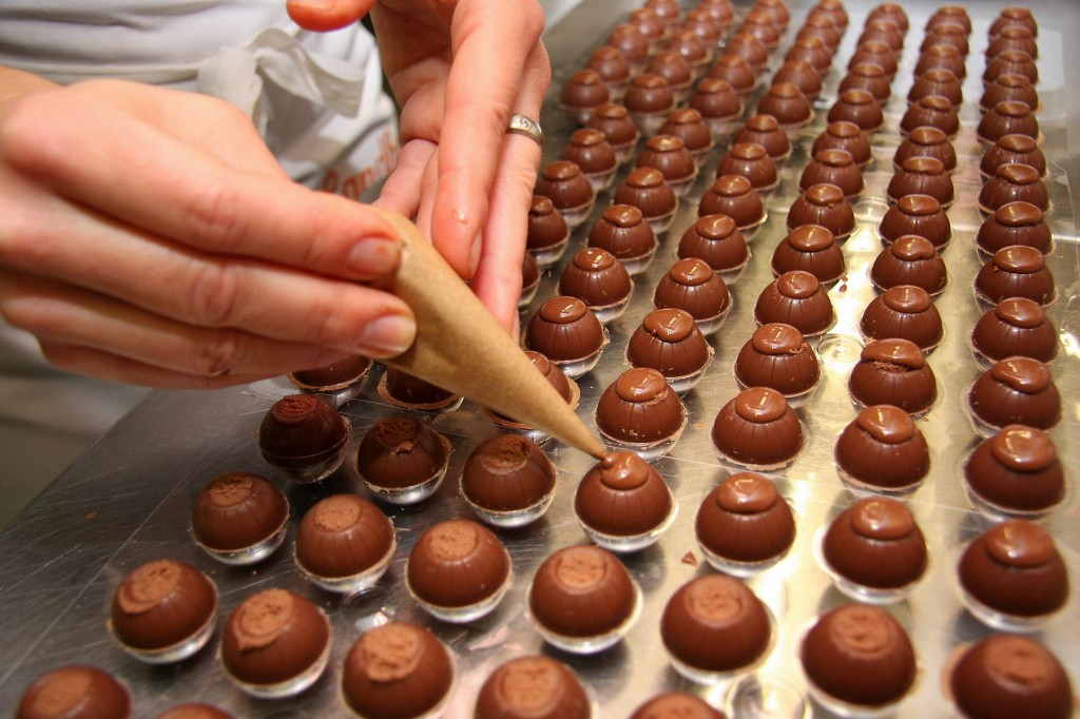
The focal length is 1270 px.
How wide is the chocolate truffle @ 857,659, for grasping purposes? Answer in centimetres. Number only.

2.7

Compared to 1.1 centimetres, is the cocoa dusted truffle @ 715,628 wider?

yes

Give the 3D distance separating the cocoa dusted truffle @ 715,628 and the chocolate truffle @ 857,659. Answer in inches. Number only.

1.3

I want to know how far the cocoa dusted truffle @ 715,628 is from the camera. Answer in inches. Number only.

11.9

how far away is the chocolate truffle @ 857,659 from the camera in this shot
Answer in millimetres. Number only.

294

